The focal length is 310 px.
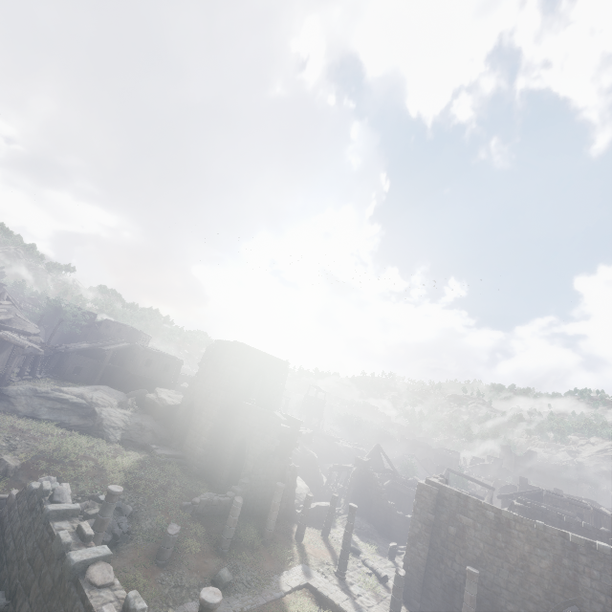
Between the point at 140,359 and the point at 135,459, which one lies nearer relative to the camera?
the point at 135,459

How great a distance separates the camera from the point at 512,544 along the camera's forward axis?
16859 millimetres

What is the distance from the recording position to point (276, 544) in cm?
1848

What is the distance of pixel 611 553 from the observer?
48.4 feet

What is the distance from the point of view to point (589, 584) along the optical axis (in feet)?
48.3

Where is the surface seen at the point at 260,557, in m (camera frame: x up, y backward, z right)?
(-14.10, -17.19, -2.55)

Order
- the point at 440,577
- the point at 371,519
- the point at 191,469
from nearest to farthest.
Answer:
the point at 440,577 < the point at 191,469 < the point at 371,519

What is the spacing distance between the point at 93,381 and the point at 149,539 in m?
26.7

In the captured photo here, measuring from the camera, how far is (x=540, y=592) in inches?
612

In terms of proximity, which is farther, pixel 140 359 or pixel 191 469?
pixel 140 359

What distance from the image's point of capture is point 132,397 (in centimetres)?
3072

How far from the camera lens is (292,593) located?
614 inches

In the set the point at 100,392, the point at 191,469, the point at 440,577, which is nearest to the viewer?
the point at 440,577

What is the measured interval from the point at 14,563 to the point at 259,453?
46.8ft

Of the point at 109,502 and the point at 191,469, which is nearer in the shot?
the point at 109,502

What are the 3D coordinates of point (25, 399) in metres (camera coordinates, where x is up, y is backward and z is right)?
(-6.67, -21.89, -20.08)

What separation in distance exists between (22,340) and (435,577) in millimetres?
33383

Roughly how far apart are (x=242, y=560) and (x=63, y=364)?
29780 millimetres

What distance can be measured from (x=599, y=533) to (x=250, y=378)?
27.6m

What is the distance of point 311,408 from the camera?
6738cm

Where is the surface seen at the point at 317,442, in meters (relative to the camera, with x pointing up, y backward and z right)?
(-24.13, -54.19, 2.12)

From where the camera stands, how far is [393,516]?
95.5 feet

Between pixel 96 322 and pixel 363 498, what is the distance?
62.8 meters
